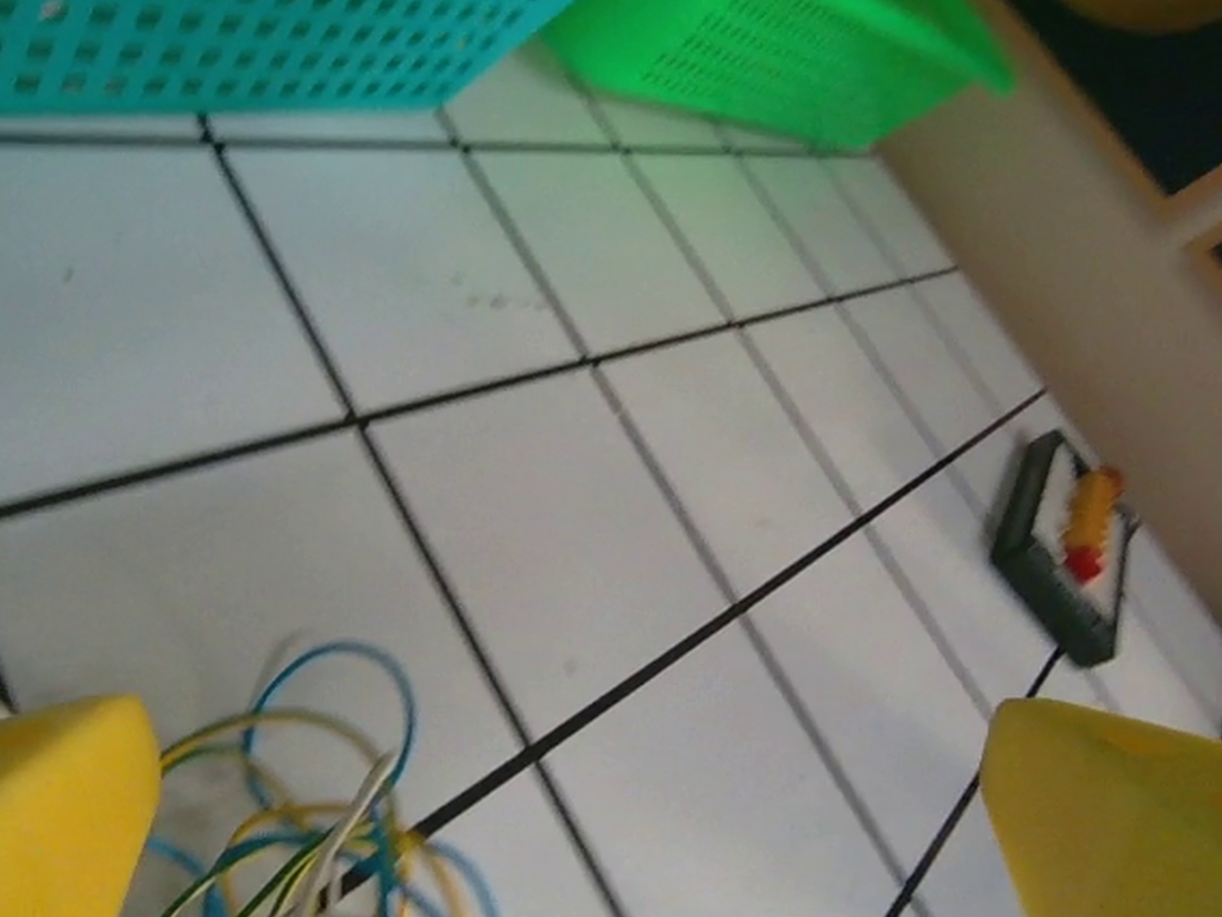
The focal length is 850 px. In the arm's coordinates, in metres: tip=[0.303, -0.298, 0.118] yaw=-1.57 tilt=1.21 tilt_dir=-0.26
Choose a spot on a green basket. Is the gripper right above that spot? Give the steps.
Green basket: at (819, 28)
Spot straight below the gripper: (260, 885)
Offset right in the picture ≈ 0.143 m
Offset up in the picture ≈ 0.338 m
Picture right, in the arm's axes = (cos(yaw), sin(yaw)) = (cos(-1.57), sin(-1.57)) = (0.001, -1.000)
Picture up, in the arm's axes = (-sin(yaw), cos(yaw)) = (1.000, 0.001)
Move = offset right × picture right + offset up × picture up = 0.143 × (0.001, -1.000) + 0.338 × (1.000, 0.001) = (0.338, -0.143) m
Target = tip + move = (0.303, -0.298) + (0.338, -0.143) = (0.641, -0.441) m
Distance to move = √(0.338² + (-0.143)²) = 0.367 m
Lined up (within 0.02 m)? 0.367 ≥ 0.02, so no
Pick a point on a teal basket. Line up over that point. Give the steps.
Teal basket: at (3, 9)
Spot straight below the gripper: (260, 885)
Offset right in the picture ≈ -0.104 m
Offset up in the picture ≈ 0.148 m
Picture right, in the arm's axes = (cos(yaw), sin(yaw)) = (cos(-1.57), sin(-1.57)) = (0.001, -1.000)
Picture up, in the arm's axes = (-sin(yaw), cos(yaw)) = (1.000, 0.001)
Move = offset right × picture right + offset up × picture up = -0.104 × (0.001, -1.000) + 0.148 × (1.000, 0.001) = (0.148, 0.104) m
Target = tip + move = (0.303, -0.298) + (0.148, 0.104) = (0.451, -0.194) m
Distance to move = √(0.148² + 0.104²) = 0.181 m
Already lined up (within 0.02 m)? 0.181 ≥ 0.02, so no
